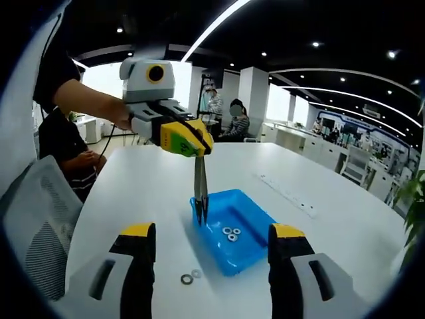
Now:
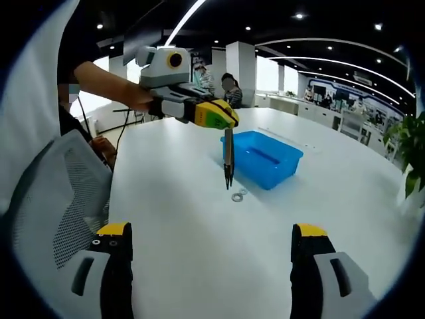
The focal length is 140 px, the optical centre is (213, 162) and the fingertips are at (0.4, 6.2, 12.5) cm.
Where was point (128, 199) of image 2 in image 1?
[88, 243]
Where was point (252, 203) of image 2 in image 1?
[202, 289]
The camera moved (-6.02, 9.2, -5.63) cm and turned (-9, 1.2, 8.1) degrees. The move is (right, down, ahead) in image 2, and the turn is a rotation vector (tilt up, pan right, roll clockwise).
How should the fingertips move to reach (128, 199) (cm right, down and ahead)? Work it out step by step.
Match in image 1: (88, 243)
Lens distortion: too large to triangulate
Estimated depth ≈ 22.4 cm
Right of the camera ≈ -16.0 cm
Down from the camera ≈ 7.1 cm
From the fingertips = (right, down, depth) − fingertips = (-16.0, 7.1, 22.4) − (0.4, 6.2, 12.5) = (-16.4, 0.9, 9.9) cm
Would closing now pinch that exact spot? no
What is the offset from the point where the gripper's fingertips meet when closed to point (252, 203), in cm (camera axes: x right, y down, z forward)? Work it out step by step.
Match in image 1: (202, 289)
Lens distortion: too large to triangulate
Estimated depth ≈ 22.1 cm
Right of the camera ≈ 6.5 cm
Down from the camera ≈ 6.8 cm
From the fingertips = (right, down, depth) − fingertips = (6.5, 6.8, 22.1) − (0.4, 6.2, 12.5) = (6.1, 0.6, 9.6) cm
Would closing now pinch that exact spot? no
